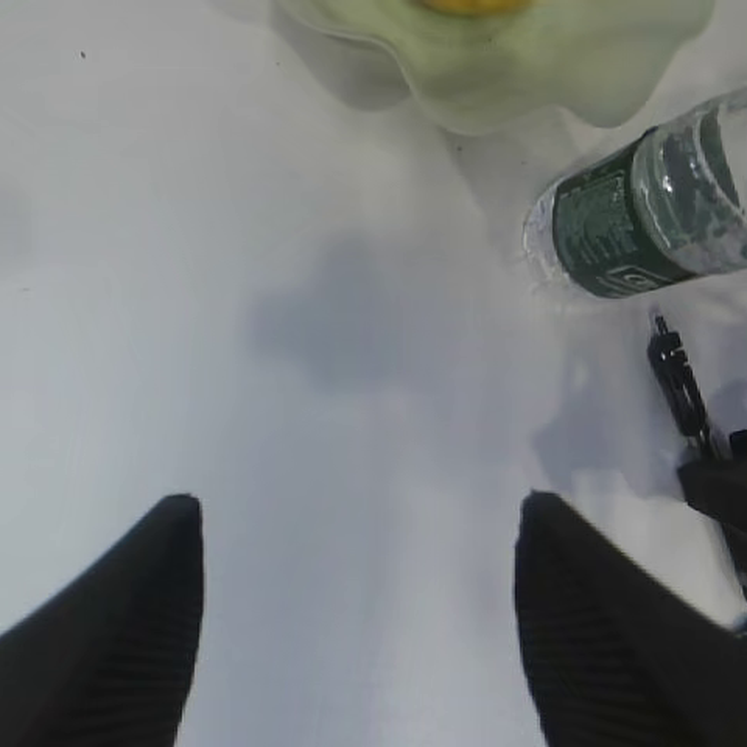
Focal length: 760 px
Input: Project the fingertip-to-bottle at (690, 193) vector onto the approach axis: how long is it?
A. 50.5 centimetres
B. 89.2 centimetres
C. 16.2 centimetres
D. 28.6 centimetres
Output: C.
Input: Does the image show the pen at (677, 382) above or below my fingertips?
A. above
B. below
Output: A.
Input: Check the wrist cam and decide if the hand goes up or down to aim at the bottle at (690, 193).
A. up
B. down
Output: A.
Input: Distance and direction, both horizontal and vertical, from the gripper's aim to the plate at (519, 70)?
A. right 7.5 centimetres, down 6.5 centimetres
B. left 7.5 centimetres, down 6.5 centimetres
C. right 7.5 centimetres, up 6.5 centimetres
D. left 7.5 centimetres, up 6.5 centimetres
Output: C.
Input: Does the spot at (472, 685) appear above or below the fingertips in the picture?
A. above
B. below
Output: B.
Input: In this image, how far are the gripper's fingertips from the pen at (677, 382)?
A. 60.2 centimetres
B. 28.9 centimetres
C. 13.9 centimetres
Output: B.
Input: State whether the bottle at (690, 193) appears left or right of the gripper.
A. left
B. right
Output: B.
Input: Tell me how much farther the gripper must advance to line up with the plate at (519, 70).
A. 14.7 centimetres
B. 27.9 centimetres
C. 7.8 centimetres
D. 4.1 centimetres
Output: B.
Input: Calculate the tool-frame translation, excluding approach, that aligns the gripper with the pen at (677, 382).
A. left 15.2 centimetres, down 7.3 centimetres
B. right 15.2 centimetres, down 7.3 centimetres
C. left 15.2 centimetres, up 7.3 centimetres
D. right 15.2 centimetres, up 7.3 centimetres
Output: B.
